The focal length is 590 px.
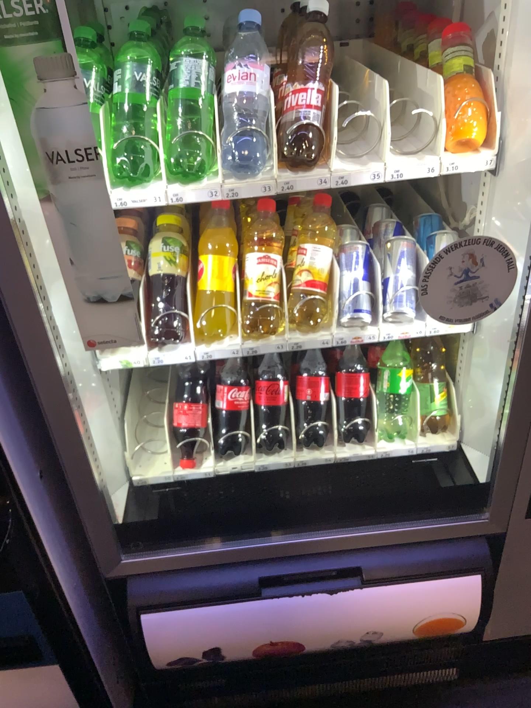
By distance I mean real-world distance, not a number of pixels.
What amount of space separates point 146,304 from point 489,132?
0.60 metres

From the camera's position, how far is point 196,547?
1.01 m

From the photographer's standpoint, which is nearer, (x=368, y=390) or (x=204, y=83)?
(x=204, y=83)

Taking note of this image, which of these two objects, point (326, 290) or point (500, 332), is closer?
point (500, 332)

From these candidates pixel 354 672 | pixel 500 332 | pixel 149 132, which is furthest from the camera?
pixel 354 672

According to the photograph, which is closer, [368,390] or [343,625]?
[343,625]

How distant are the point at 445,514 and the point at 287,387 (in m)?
0.37

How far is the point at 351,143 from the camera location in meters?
0.95

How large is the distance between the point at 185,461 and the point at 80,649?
357 millimetres

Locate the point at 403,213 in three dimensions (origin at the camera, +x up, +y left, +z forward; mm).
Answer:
(286, -299, 1268)

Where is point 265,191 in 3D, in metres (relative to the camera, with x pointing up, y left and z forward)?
(0.23, 0.00, 0.87)

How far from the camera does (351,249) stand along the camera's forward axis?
102 centimetres

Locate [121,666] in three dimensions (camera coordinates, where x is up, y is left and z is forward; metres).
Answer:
(-0.67, 0.30, 1.25)

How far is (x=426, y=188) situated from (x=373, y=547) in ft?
2.24

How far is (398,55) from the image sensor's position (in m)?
1.02

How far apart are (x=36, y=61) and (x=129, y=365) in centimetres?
55

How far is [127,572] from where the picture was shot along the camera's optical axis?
3.30ft

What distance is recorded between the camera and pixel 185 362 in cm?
107

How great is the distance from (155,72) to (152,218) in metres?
0.31

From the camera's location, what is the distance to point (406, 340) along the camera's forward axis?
3.86ft

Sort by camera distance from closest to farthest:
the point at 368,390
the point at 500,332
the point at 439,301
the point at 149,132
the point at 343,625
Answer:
the point at 439,301 → the point at 149,132 → the point at 500,332 → the point at 343,625 → the point at 368,390

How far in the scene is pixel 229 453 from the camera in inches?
47.0

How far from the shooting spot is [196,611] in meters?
0.99
